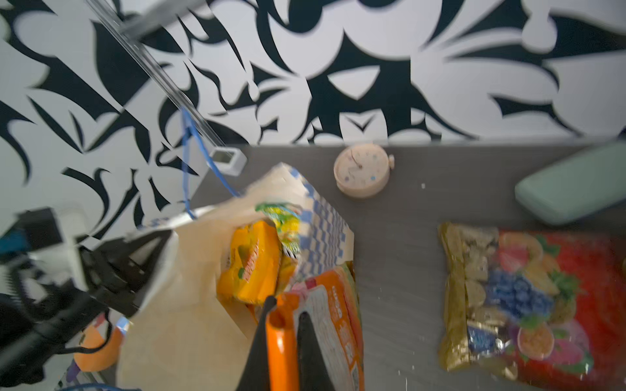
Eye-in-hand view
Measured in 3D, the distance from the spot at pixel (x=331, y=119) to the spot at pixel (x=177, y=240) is 46 centimeters.
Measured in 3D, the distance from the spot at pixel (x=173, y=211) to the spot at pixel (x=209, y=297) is 49 centimeters.
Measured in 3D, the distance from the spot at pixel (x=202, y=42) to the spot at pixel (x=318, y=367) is 70 centimeters.
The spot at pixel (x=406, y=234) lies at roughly 42 centimeters from the camera.
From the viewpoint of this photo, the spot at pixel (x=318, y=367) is 6 centimeters away.
